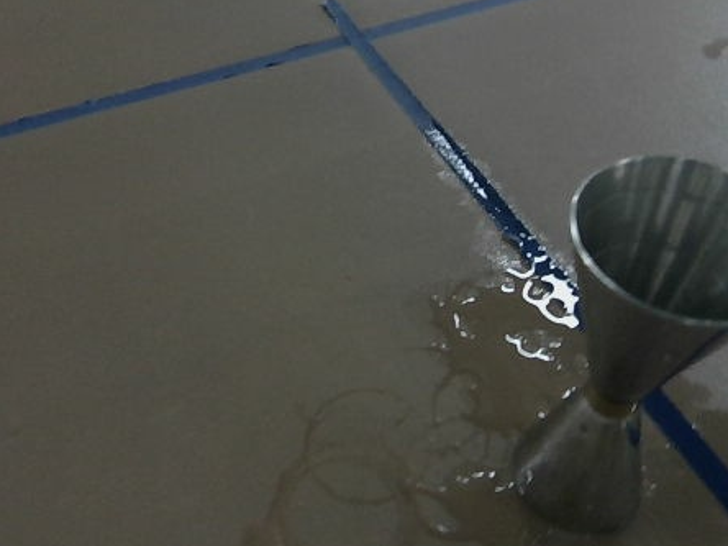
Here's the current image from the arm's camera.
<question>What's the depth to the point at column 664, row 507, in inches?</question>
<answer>9.2 inches.</answer>
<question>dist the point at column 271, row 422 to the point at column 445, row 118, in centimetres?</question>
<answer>17.0 centimetres.</answer>
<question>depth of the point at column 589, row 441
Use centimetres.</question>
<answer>20.9 centimetres.</answer>
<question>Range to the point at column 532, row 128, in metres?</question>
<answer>0.348 metres.</answer>
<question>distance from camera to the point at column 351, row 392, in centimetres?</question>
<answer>26.3 centimetres.</answer>
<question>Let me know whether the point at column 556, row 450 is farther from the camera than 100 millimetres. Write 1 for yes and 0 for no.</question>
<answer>1</answer>
